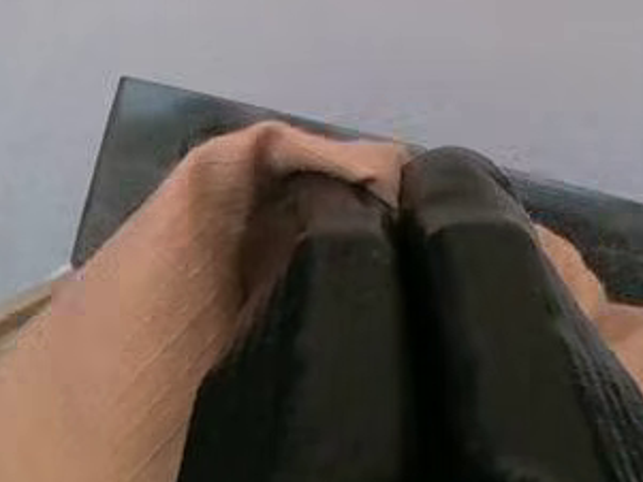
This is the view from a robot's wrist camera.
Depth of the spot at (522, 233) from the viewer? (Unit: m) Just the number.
0.075

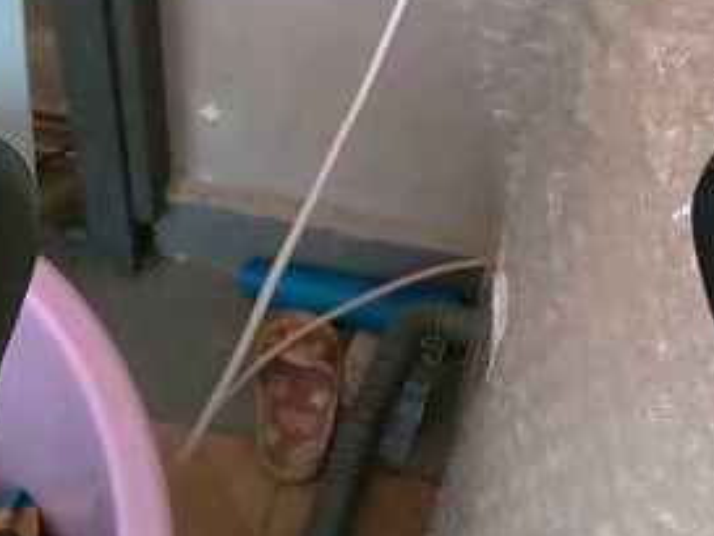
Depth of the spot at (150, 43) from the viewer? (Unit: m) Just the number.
0.897

